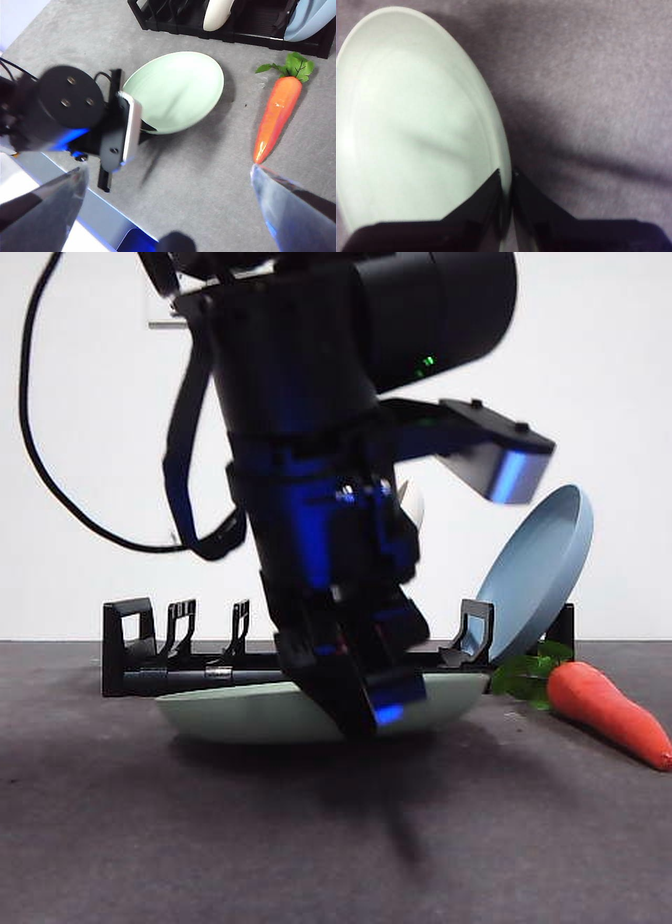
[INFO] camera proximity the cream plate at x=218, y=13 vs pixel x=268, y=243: Pixel x=268, y=243
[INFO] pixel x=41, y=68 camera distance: 25.0 inches
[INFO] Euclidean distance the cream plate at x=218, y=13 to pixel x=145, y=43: 8.2 inches
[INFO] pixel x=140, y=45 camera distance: 21.6 inches
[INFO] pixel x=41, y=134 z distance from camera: 8.2 inches
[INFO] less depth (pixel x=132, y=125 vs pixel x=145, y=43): Pixel x=132, y=125
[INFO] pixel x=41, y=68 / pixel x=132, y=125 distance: 20.6 inches
